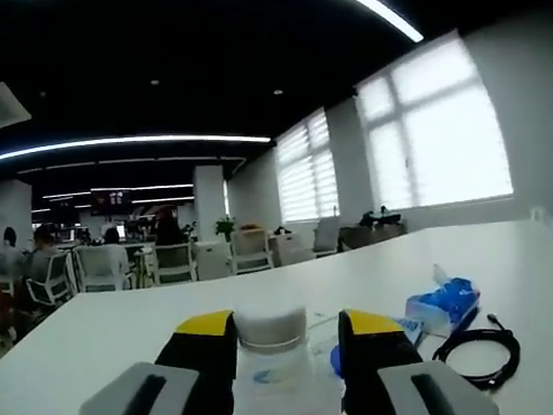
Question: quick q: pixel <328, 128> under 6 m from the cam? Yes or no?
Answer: Yes

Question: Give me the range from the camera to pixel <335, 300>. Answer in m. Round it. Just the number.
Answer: 0.6

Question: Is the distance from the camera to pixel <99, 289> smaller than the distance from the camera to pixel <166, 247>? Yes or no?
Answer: Yes

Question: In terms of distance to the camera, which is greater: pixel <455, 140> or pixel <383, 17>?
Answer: pixel <455, 140>

